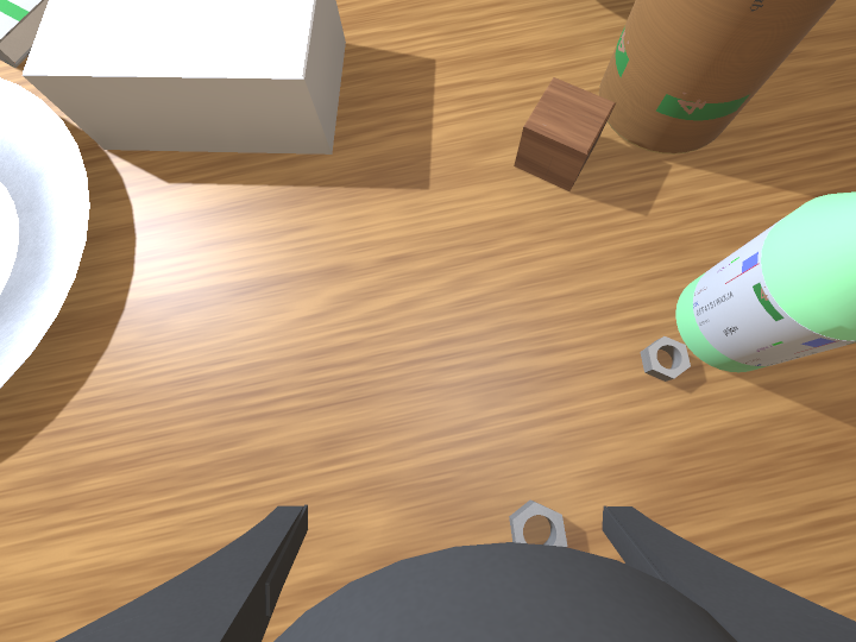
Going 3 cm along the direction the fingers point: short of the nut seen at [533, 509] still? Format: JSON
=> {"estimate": true}
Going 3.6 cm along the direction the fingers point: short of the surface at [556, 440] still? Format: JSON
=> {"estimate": true}
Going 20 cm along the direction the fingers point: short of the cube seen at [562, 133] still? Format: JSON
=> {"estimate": false}
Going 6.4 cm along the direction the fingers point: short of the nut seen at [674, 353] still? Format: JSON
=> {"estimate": true}
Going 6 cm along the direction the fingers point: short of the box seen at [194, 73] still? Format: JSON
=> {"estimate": true}
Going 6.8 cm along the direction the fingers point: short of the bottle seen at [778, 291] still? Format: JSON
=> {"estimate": false}
